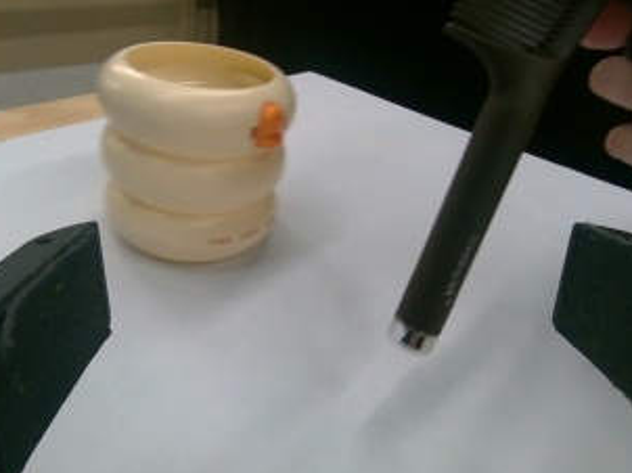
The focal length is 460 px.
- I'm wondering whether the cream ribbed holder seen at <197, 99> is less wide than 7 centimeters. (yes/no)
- no
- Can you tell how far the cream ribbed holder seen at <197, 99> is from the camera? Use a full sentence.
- The cream ribbed holder seen at <197, 99> lies at roughly 20.6 centimeters from the camera.
